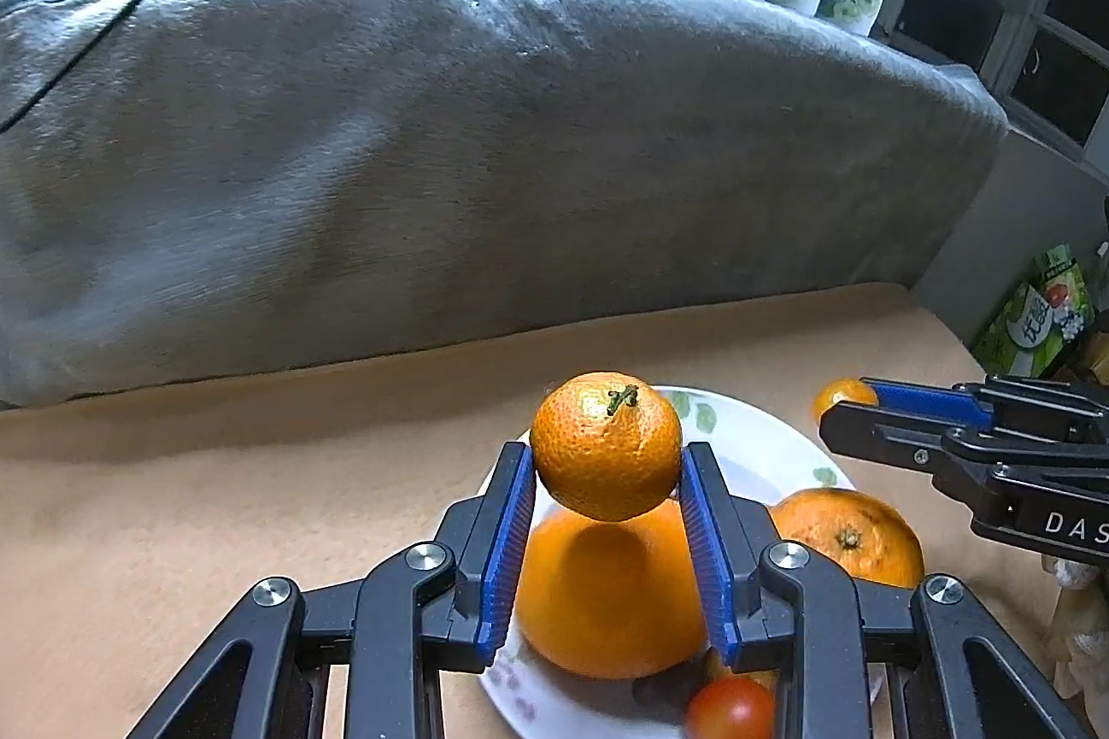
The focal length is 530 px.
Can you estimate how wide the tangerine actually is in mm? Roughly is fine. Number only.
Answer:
33
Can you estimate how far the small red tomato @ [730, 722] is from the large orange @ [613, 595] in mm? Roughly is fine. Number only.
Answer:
61
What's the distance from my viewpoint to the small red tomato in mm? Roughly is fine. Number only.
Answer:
126
